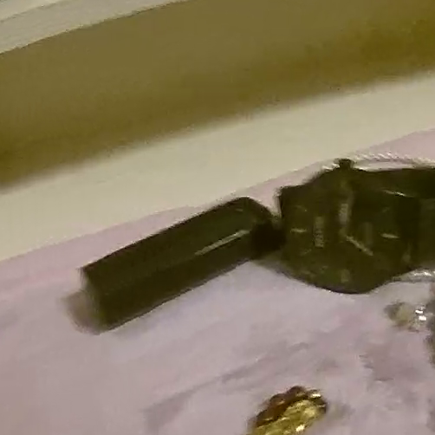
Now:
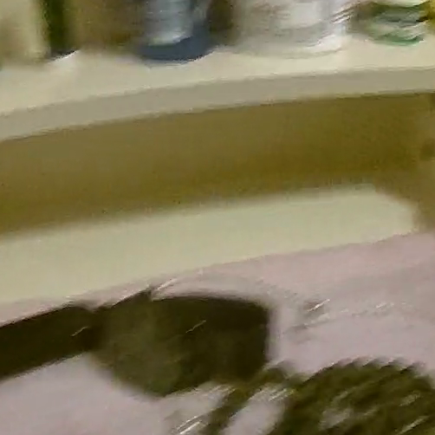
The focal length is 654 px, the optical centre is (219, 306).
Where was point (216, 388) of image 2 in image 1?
[427, 273]
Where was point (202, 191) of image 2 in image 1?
[307, 84]
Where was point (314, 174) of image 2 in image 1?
[418, 57]
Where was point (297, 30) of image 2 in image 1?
out of view
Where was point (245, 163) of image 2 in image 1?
[344, 52]
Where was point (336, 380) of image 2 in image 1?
out of view
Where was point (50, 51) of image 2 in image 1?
out of view
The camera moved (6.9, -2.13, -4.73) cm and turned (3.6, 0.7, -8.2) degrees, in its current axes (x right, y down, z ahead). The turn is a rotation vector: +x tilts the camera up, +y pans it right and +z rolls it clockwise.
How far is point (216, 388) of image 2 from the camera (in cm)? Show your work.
Same point in image 1: (427, 273)
Lens distortion: too large to triangulate
Depth by eye ≈ 25.6 cm
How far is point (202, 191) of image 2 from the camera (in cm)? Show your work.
Same point in image 1: (307, 84)
Lens distortion: too large to triangulate
Depth by eye ≈ 39.1 cm
